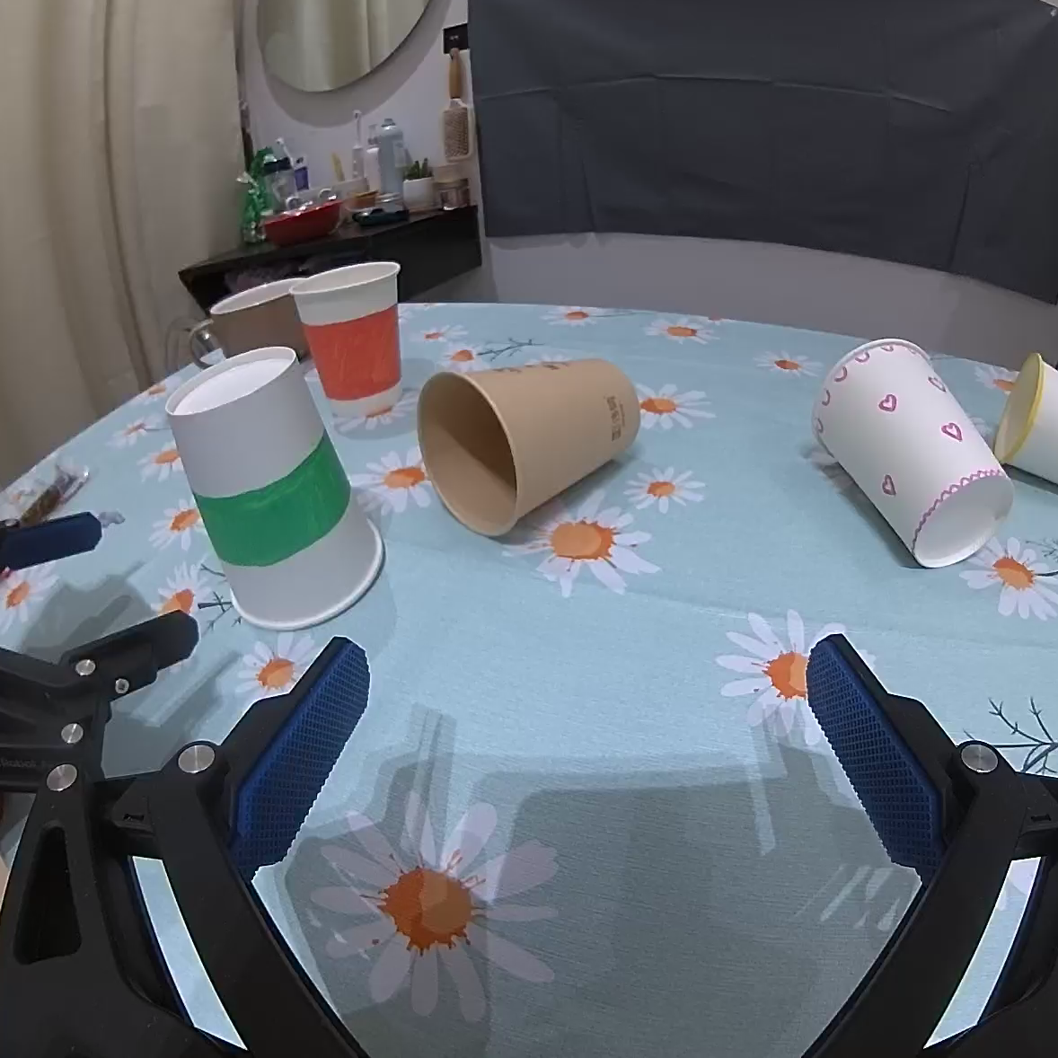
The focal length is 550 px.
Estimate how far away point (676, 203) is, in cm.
89.9
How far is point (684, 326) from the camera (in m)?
0.474
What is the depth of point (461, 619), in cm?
19.6
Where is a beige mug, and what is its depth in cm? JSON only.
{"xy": [255, 318], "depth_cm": 39.3}
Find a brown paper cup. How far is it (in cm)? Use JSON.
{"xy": [549, 403], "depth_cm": 22.1}
